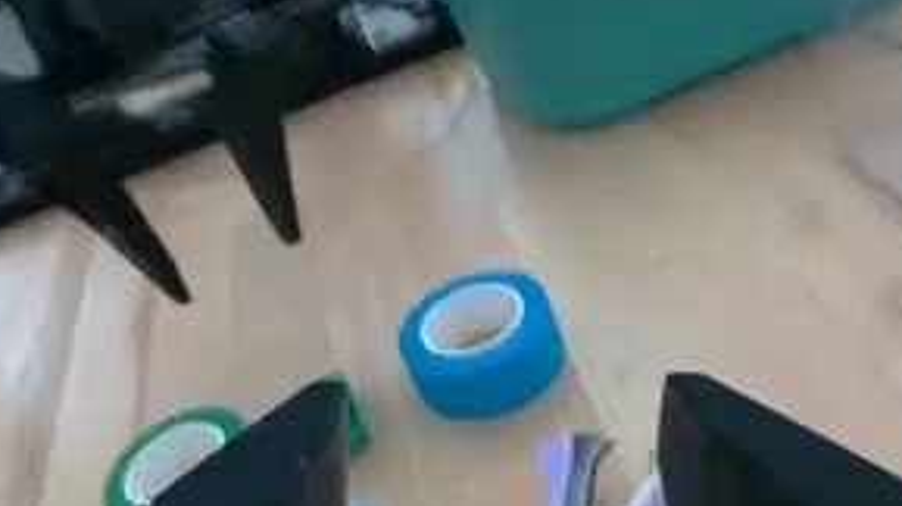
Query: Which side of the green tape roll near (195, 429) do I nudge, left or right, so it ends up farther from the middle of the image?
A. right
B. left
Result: A
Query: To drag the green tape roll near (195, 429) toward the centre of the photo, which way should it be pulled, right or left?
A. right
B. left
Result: A
